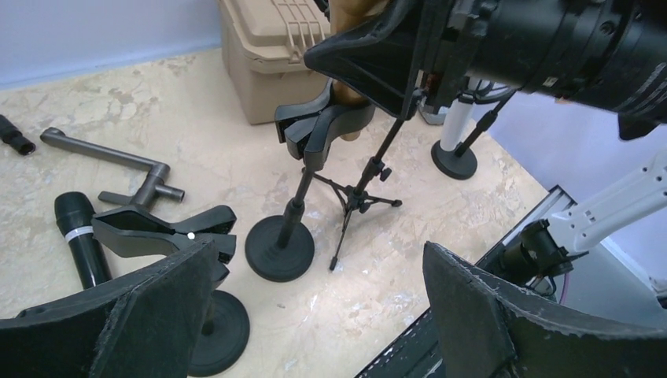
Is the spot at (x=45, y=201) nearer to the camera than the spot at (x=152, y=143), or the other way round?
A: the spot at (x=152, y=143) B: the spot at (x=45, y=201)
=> B
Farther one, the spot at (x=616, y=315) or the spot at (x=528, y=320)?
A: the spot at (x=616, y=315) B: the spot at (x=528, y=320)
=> A
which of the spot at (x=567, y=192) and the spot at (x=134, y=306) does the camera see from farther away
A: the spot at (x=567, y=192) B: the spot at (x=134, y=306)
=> A
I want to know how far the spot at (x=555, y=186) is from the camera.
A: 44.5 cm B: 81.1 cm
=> B
